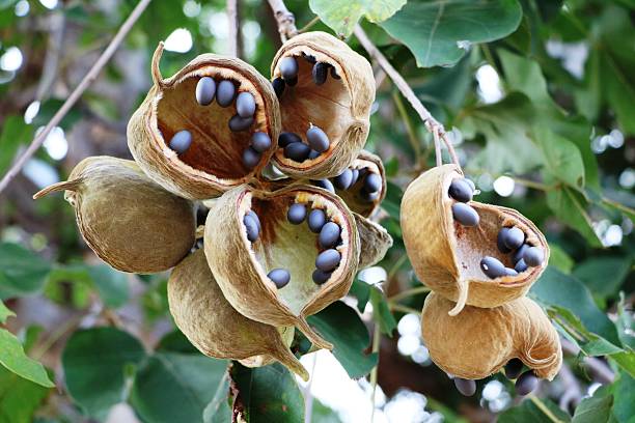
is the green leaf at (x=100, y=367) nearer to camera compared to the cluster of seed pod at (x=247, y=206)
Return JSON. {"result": false}
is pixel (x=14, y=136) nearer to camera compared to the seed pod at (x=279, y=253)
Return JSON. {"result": false}
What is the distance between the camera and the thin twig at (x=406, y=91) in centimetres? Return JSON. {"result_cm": 58.8}
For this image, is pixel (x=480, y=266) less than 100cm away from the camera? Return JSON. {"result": true}
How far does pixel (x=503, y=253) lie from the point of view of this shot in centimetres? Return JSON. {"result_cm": 56.8}
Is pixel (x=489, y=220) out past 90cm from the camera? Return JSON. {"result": false}
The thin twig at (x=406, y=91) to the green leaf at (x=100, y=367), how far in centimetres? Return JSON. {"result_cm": 34.3}
